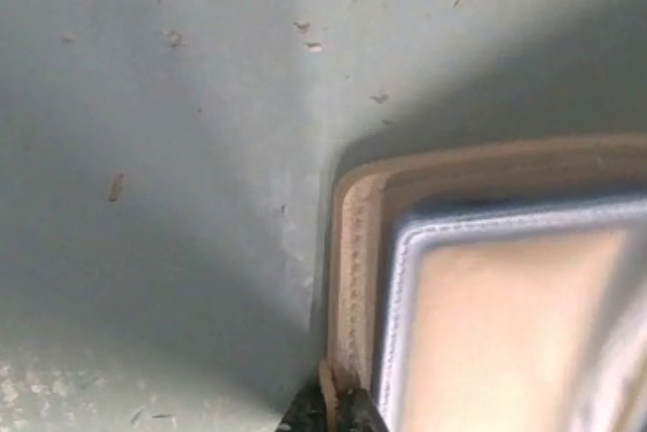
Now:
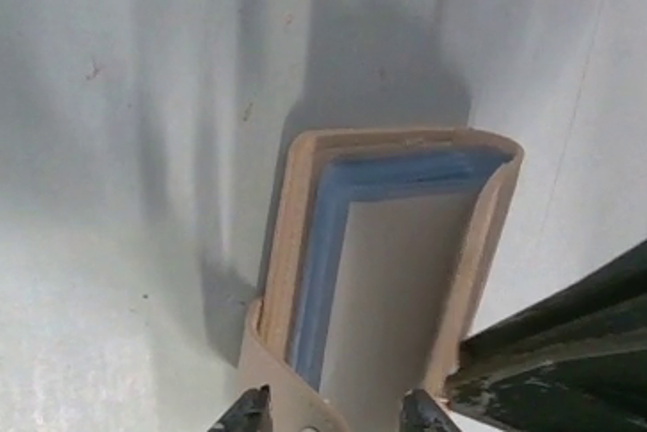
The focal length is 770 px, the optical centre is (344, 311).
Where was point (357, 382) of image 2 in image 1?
out of view
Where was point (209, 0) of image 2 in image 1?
out of view
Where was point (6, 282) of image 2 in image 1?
out of view
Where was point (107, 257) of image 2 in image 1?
out of view
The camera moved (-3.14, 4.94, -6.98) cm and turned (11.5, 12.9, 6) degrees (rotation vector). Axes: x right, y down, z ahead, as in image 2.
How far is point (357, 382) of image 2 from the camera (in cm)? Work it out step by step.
Match in image 1: out of view, so can't triangulate
Estimated depth ≈ 21.2 cm
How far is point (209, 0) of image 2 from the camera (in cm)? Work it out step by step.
Match in image 1: out of view, so can't triangulate
Estimated depth ≈ 14.3 cm
